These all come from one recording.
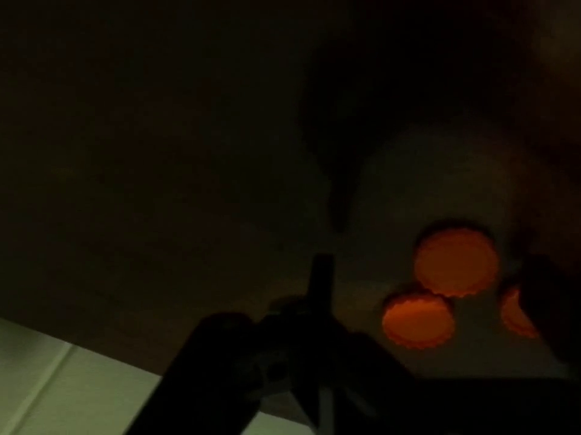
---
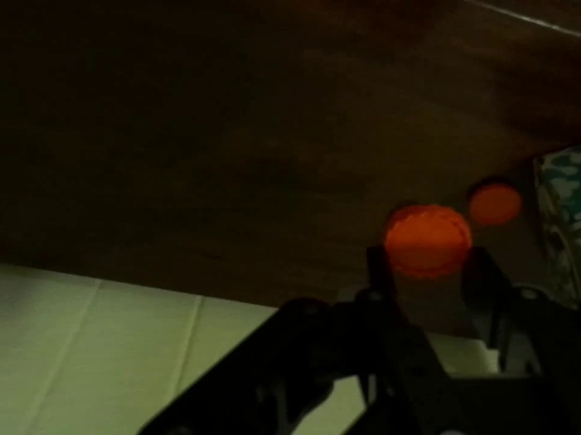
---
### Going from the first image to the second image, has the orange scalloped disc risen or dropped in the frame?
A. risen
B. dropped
A. risen

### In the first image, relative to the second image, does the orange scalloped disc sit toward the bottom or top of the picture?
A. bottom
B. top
A. bottom

